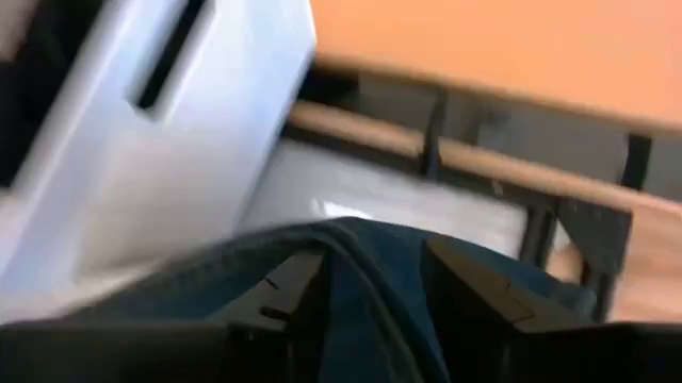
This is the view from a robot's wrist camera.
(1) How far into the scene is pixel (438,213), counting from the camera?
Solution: 34.6 centimeters
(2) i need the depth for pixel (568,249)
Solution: 31.7 centimeters
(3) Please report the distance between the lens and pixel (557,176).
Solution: 33.1 centimeters
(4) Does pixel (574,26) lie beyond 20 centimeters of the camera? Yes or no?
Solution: yes
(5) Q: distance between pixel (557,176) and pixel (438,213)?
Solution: 11.8 centimeters
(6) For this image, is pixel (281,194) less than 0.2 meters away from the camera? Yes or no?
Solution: no
